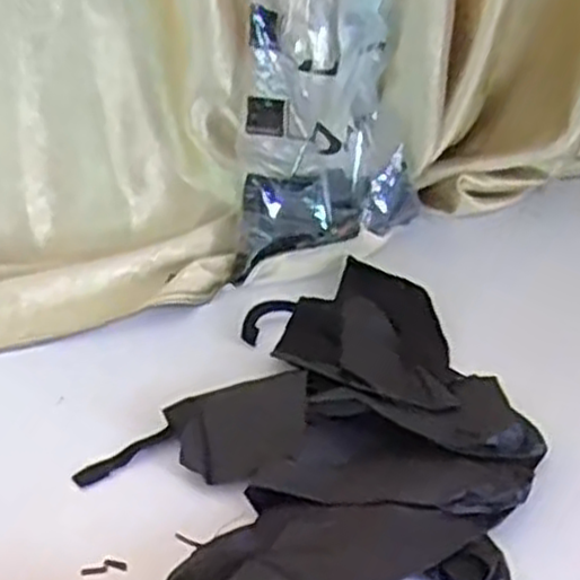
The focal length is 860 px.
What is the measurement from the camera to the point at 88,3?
0.90m

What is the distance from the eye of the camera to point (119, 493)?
0.69m

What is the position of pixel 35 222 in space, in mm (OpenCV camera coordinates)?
(-302, -79, 1012)

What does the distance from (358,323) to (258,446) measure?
0.714ft

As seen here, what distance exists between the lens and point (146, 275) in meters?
0.98

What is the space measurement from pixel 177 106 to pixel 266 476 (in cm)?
47.1

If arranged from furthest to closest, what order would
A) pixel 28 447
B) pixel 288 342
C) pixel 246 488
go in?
1. pixel 288 342
2. pixel 28 447
3. pixel 246 488

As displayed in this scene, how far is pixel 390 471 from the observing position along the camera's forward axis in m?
0.67

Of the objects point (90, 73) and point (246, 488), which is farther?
point (90, 73)

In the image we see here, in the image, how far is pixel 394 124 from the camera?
104.7 cm

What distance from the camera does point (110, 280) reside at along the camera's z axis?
3.181ft

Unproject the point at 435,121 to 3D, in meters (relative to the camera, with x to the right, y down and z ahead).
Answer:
(0.170, -0.197, 1.034)

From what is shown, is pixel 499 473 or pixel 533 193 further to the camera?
pixel 533 193

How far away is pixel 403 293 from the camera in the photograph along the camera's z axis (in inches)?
36.01

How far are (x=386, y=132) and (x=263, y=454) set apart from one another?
1.669 ft

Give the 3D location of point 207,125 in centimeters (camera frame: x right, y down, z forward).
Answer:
(-9.3, -18.2, 97.3)

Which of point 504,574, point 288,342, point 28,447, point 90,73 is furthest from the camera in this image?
point 90,73

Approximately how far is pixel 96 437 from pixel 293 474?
7.49 inches

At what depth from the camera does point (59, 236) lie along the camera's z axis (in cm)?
103.3

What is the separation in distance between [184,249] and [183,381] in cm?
23.3

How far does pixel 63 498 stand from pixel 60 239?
0.42m

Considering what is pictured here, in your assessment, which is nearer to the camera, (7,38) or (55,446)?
(55,446)

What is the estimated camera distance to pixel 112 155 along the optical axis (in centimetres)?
100.5
